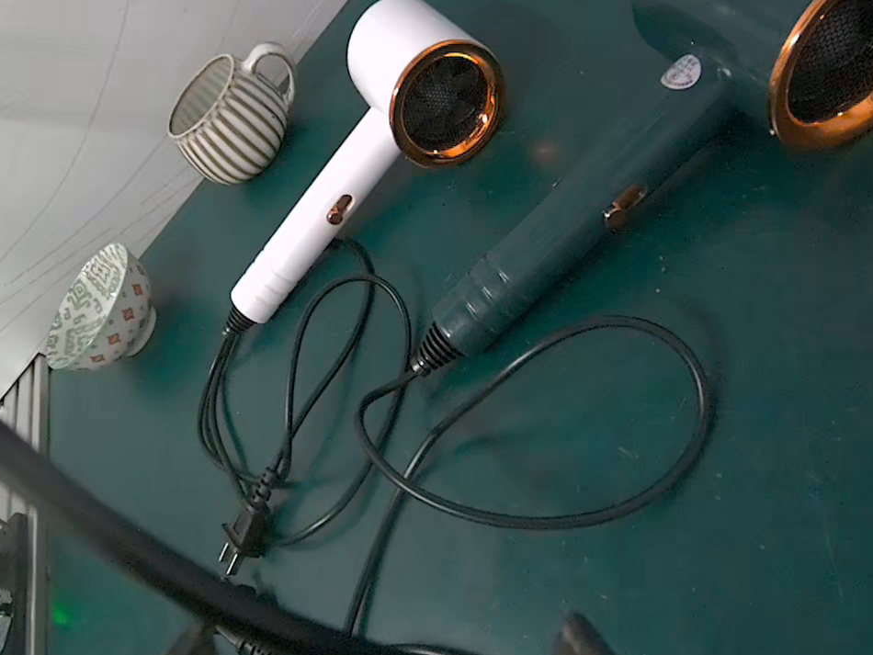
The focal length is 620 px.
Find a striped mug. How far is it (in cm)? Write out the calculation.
Location: (227, 118)
Opposite edges: (201, 70), (278, 148)
Size in pixels = sqrt((278 - 201)^2 + (148 - 70)^2) = 110 px
Actual size ≈ 10.5 cm
Distance from the camera = focal length * actual size / size in pixels = 620 * 10.5 / 110 = 59.2 cm
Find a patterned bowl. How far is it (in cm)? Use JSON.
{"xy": [105, 325], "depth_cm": 53.3}
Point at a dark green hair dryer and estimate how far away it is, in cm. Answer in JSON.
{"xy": [797, 0], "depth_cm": 23.0}
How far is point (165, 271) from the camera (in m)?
0.638
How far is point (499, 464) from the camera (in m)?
0.297
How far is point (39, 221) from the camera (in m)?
0.669
